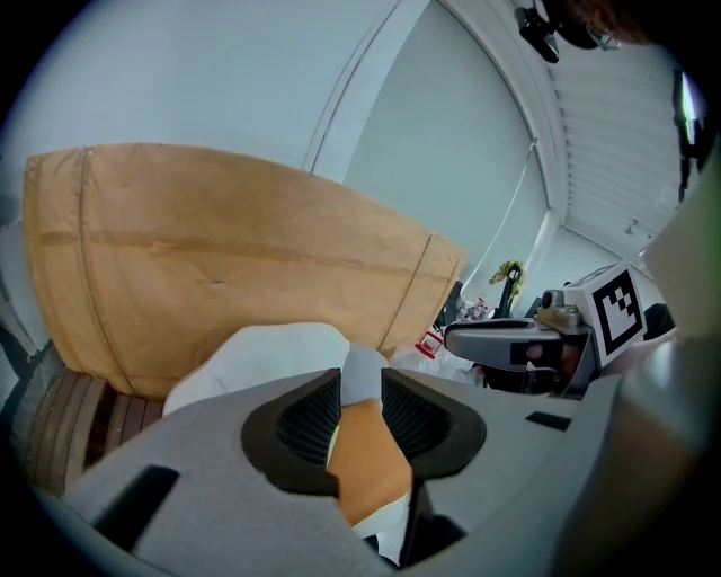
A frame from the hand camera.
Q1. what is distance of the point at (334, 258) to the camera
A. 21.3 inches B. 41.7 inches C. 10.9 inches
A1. A. 21.3 inches

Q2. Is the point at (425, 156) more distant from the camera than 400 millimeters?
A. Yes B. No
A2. A. Yes

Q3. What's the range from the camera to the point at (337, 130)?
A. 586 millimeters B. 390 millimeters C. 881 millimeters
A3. B. 390 millimeters

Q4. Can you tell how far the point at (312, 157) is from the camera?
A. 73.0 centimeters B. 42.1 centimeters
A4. B. 42.1 centimeters

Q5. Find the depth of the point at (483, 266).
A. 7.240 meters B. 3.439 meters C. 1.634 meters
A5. C. 1.634 meters

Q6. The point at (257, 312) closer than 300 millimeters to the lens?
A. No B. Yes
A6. A. No

